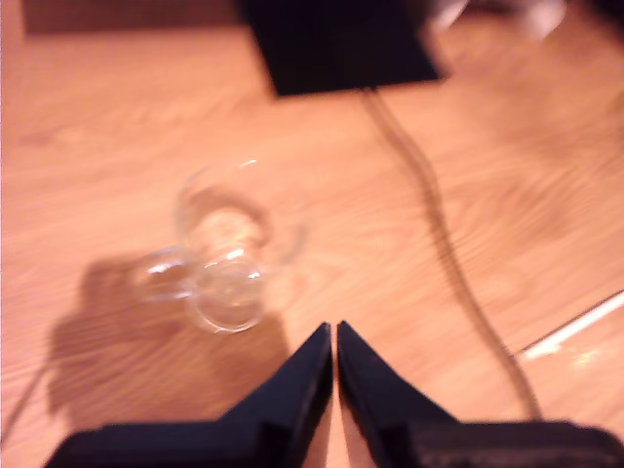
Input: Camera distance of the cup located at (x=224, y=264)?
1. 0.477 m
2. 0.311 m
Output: 2
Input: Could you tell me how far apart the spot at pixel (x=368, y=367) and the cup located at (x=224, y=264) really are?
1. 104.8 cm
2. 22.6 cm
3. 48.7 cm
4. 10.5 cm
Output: 2
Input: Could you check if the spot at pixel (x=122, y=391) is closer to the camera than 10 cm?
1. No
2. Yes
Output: 1
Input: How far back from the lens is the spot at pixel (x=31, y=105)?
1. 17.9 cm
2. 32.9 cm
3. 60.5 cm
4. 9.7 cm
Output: 2
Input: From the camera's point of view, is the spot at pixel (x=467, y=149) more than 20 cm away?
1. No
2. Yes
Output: 2
